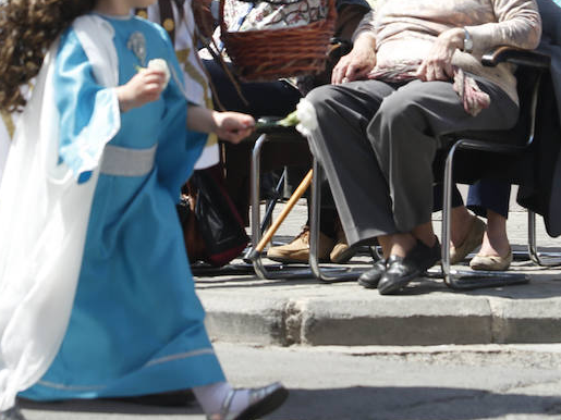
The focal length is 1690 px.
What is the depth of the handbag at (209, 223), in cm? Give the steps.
Edges: (196, 171), (223, 267)
Actual size ≈ 37.6 cm
Apparent size = √((223 − 196)² + (267 − 171)²) = 100 px
Depth = focal length × actual size / apparent size = 1690 × 37.6 / 100 = 635.4 cm
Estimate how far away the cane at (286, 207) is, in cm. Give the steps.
Edges: (314, 171), (255, 254)
Actual size ≈ 41.6 cm
Apparent size = √((314 − 255)² + (254 − 171)²) = 102 px
Depth = focal length × actual size / apparent size = 1690 × 41.6 / 102 = 689.3 cm
